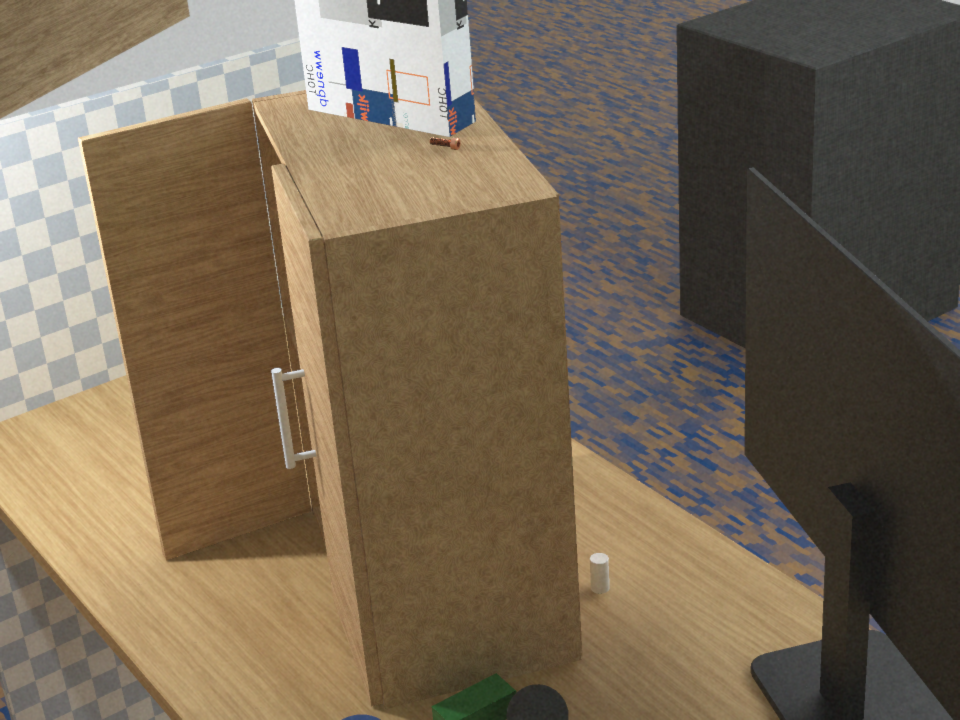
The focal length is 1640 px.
Query: Work out how far the cylinder at (599, 573) is from the camera's viewpoint. (in m)
Result: ~1.97 m
Query: distance from camera to pixel (339, 227)? (in m)
Result: ~1.57 m
Query: whether pixel (102, 178) is farther from the viewer than pixel (889, 539)
Reply YES or NO.
Result: YES
Query: How much is the distance from pixel (210, 505) to the bolt at (446, 142)? (in m)
Result: ~0.64 m
Query: Check which of the bolt at (446, 142) and pixel (210, 505) is farther from the camera.
Result: Pixel (210, 505)
Query: I'd like the distance from the camera to pixel (728, 444). (in m)
Result: ~3.91 m
Query: What's the range from the camera to pixel (196, 498)? (in m)
Result: ~2.09 m
